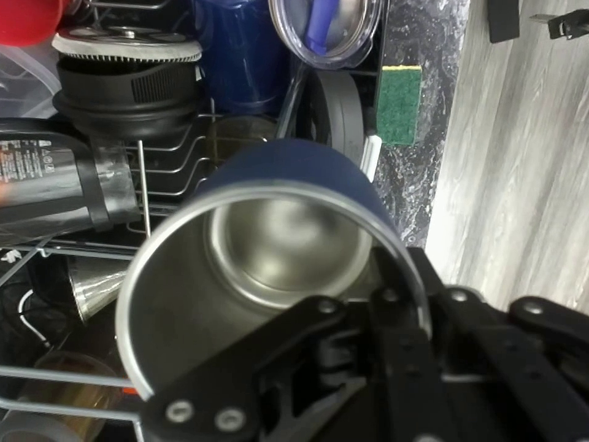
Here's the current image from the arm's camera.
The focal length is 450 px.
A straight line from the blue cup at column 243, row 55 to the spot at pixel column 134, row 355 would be 24.3 centimetres long.
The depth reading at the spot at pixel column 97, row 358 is 59.7 centimetres.
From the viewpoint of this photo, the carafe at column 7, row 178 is 36.5 centimetres away.
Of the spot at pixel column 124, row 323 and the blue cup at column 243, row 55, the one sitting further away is the blue cup at column 243, row 55.
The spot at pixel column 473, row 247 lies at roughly 160.8 centimetres from the camera.
